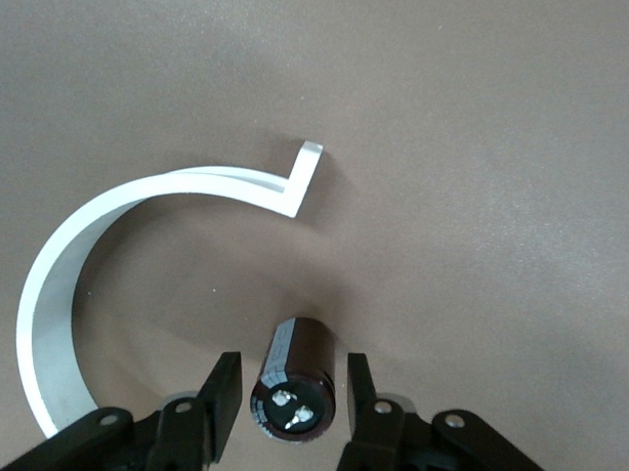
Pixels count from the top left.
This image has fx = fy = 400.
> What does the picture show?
A dark cylindrical part with two metal terminals sits between black gripper fingers on a plain grey-brown surface, beside a curved white piece.
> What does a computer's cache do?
It keeps frequently used data close at hand so it can be accessed faster.
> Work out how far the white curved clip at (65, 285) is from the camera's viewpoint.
16.9cm.
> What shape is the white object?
An open, curved hook shape
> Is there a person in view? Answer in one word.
No
